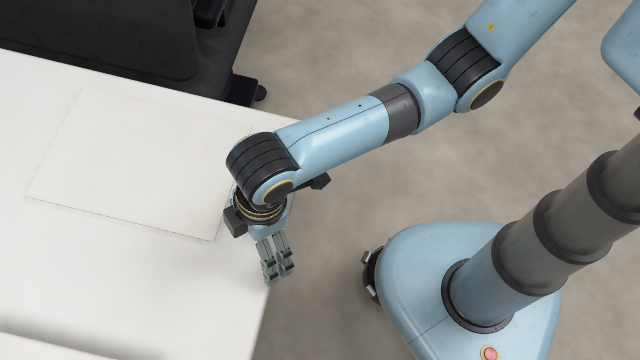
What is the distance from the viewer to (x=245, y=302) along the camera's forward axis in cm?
76.8

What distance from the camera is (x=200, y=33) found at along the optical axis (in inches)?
49.91

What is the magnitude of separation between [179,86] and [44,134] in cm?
38.7

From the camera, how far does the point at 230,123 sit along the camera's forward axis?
903 millimetres

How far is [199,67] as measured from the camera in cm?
122.1

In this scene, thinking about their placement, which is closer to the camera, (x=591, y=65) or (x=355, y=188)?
(x=355, y=188)

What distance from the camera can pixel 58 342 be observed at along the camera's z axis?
2.350ft

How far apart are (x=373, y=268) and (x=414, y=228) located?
0.164 m

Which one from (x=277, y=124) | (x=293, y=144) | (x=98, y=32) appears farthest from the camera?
(x=98, y=32)

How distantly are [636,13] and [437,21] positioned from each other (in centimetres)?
166.3

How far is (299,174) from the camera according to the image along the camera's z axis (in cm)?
60.1

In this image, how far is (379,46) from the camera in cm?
206.6

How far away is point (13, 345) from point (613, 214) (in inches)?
32.73

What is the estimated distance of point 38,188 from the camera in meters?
0.812

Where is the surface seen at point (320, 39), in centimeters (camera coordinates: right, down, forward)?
(0.2, -54.6, 205.1)

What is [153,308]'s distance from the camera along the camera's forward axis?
0.750m

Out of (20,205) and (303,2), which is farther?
(303,2)

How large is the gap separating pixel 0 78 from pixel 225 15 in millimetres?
534

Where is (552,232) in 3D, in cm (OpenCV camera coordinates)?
(40.6, 9.2, 92.1)

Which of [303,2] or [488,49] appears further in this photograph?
[303,2]

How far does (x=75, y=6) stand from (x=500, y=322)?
1.177 metres

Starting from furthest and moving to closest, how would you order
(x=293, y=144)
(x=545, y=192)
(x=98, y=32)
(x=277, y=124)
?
(x=545, y=192), (x=98, y=32), (x=277, y=124), (x=293, y=144)

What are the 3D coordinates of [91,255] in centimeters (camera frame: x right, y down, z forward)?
(-33.6, 11.1, 77.6)
